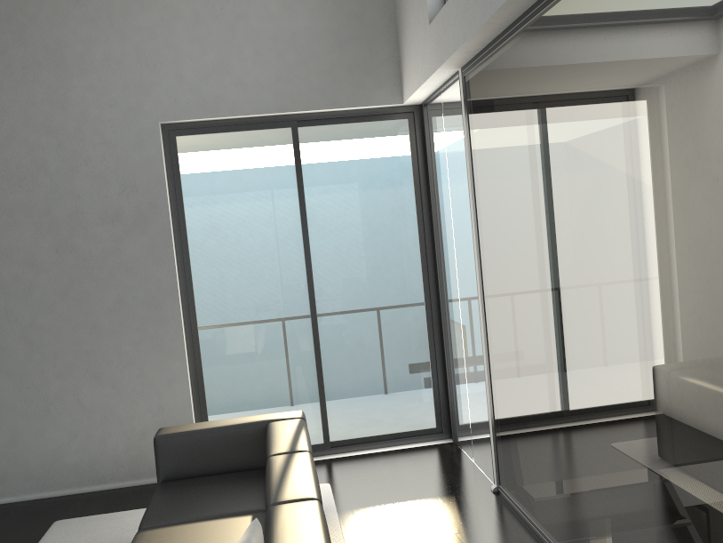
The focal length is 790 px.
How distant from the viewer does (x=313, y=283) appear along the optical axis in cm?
623

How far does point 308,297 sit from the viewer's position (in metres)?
6.21

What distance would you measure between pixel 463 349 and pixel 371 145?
1787 millimetres

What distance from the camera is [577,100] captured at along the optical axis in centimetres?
318

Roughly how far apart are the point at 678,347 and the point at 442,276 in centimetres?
357

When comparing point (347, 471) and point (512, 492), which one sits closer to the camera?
point (512, 492)

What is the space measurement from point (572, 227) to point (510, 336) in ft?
3.98

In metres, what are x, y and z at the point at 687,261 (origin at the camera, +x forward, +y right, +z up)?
(2.45, 1.02, 0.03)

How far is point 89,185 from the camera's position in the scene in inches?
232

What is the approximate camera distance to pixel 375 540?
445 centimetres

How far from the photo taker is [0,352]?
586 centimetres

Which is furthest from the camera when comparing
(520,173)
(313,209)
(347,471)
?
(313,209)

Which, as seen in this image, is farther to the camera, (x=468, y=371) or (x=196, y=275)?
(x=196, y=275)

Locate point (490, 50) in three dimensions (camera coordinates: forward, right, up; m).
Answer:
(4.25, 0.70, 1.19)

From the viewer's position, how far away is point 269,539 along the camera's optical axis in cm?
291

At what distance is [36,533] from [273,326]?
7.12 feet

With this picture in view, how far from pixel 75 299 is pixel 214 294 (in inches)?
39.7

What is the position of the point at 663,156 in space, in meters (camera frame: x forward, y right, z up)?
(2.54, 0.98, 0.37)

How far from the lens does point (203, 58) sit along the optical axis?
5.94m

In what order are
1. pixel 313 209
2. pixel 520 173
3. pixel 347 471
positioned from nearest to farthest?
pixel 520 173
pixel 347 471
pixel 313 209

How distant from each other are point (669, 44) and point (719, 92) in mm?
318

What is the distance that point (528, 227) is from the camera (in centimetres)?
393
